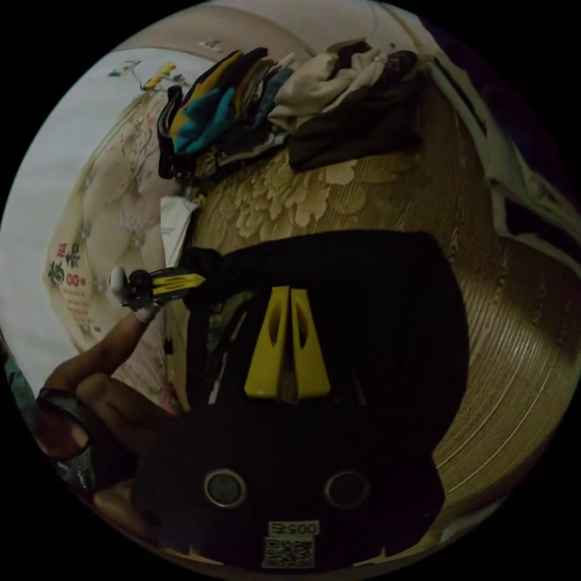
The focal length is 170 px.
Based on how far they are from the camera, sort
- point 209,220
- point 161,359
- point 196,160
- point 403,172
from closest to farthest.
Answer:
point 403,172 → point 196,160 → point 209,220 → point 161,359

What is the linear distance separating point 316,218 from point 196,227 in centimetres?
85.8

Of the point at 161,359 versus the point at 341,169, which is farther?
the point at 161,359

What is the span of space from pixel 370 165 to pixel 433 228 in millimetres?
161

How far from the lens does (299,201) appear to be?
1.123 feet

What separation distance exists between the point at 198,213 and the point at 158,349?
1391 millimetres

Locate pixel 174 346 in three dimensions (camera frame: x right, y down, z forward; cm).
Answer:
(-84.2, 36.9, 108.0)

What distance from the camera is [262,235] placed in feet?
1.40

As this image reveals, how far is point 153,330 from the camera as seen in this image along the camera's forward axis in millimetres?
1288

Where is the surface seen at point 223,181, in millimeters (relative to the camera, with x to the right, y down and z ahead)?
(-322, -579, 706)

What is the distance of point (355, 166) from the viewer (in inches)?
9.75

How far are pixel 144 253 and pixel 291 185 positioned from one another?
4.078ft

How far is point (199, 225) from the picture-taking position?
85.4cm

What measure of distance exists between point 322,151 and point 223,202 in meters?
0.53

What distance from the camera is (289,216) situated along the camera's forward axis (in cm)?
36.3

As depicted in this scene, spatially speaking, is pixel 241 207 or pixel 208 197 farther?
pixel 208 197

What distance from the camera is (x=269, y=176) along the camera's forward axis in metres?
0.44

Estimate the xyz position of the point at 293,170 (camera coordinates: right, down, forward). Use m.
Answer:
(0.017, -0.320, 0.366)

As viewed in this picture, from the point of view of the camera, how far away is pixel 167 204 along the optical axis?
89.0cm

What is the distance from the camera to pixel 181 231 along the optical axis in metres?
0.81

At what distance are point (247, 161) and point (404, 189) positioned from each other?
0.58 meters

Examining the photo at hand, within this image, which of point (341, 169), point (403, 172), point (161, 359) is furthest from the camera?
point (161, 359)

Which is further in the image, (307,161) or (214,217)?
(214,217)
